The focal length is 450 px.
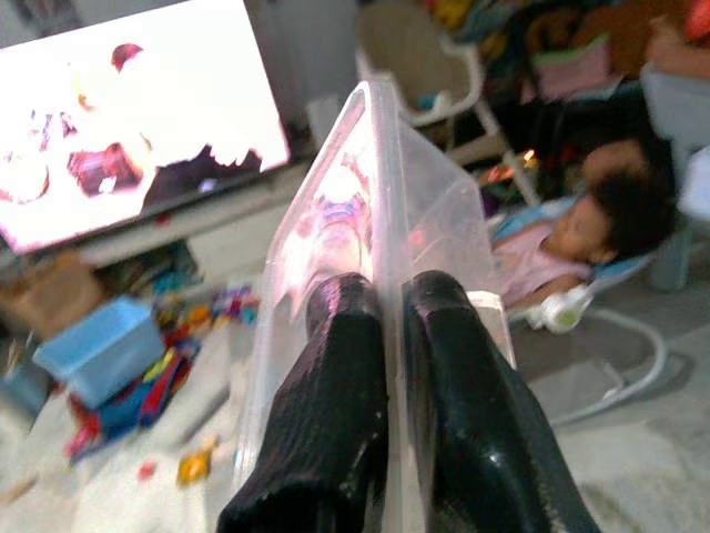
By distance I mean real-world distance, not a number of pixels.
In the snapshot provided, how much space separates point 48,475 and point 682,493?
4.781 ft

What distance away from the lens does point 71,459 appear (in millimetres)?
1206

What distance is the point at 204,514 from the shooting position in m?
0.97

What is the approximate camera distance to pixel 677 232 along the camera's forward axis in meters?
1.09

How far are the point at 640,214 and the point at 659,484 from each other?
0.52 m

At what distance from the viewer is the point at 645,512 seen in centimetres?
81.6

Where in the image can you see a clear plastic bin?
(367, 190)

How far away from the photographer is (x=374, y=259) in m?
0.10

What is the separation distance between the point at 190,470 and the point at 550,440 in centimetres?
118.4

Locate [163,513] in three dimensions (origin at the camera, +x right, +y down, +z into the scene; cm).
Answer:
(-43.2, 55.7, 100.0)

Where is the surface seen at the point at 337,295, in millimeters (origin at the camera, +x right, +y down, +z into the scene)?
(-4, 6, 84)

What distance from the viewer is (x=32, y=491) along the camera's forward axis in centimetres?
114.6

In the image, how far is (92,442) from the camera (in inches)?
48.21

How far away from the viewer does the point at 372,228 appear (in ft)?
0.36

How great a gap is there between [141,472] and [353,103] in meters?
1.24

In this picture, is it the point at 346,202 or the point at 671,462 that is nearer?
the point at 346,202

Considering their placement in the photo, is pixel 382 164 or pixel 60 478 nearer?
pixel 382 164

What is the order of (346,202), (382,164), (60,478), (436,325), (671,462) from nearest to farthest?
1. (436,325)
2. (382,164)
3. (346,202)
4. (671,462)
5. (60,478)
